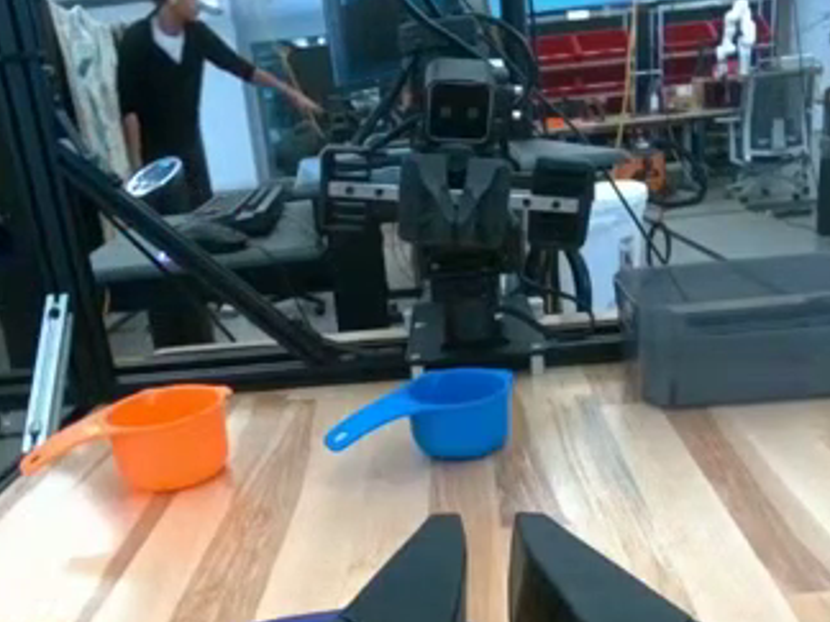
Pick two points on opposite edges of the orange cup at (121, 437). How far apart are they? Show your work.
Actual span ≈ 12.9 cm
Edges: (52, 437), (226, 437)
Span in the image = 226 - 52 = 174 px
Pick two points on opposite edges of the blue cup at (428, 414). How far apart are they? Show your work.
Actual span ≈ 10.9 cm
Edges: (349, 414), (508, 414)
Span in the image = 508 - 349 = 159 px
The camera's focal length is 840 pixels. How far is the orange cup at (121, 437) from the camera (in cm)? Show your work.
Depth = focal length × actual span / span in the image = 840 × 12.9 / 174 = 62.3 cm
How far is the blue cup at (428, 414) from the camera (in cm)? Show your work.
Depth = focal length × actual span / span in the image = 840 × 10.9 / 159 = 57.6 cm
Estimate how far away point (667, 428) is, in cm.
59.4
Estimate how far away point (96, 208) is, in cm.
73.4
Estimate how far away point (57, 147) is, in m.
0.689
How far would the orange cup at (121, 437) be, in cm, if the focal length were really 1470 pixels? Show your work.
Depth = focal length × actual span / span in the image = 1470 × 12.9 / 174 = 109.0 cm
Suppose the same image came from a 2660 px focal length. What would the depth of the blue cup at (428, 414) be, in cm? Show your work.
Depth = focal length × actual span / span in the image = 2660 × 10.9 / 159 = 182.4 cm
